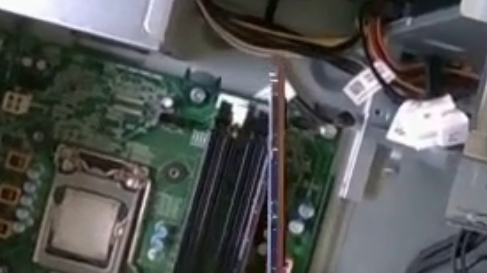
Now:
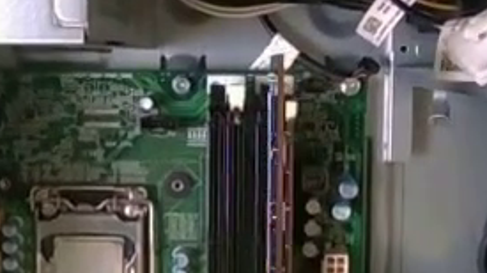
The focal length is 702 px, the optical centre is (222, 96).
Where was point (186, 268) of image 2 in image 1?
[163, 239]
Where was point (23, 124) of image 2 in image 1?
[66, 94]
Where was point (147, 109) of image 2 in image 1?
[167, 107]
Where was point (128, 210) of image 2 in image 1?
[130, 182]
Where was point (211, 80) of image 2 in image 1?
[222, 97]
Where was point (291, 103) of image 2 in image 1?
[279, 132]
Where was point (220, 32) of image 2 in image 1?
[237, 62]
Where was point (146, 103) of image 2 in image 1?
[166, 102]
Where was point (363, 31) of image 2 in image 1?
[349, 90]
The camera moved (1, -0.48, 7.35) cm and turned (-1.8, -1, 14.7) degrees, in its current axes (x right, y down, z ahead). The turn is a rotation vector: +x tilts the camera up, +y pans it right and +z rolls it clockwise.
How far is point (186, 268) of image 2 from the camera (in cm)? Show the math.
In image 1: (163, 239)
Lens distortion: small
With the camera's turn undone = (163, 239) rotated by (1.8, 1, -14.7) degrees = (211, 225)
Disparity in y = 225 - 268 = -43 px
Pixels from centre = 225 - 96 = 129 px
Depth = (focal length · move down - pixels from centre · move ahead) / disparity = (702 · (-0.48) - 129 · 7.35) / (-43) = (-336.96 - 948.15) / (-43) = -1285.11 / (-43) = 29.9 cm
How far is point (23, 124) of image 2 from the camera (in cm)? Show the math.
In image 1: (66, 94)
Lens distortion: small
With the camera's turn undone = (66, 94) rotated by (1.8, 1, -14.7) degrees = (80, 110)
Disparity in x = 80 - 23 = 57 px
Pixels from centre = 80 - 222 = -142 px
Depth = (focal length · move right - pixels from centre · move ahead) / disparity = (702 · 1 - (-142) · 7.35) / 57 = (702 - (-1043.7)) / 57 = 1745.7 / 57 = 30.6 cm
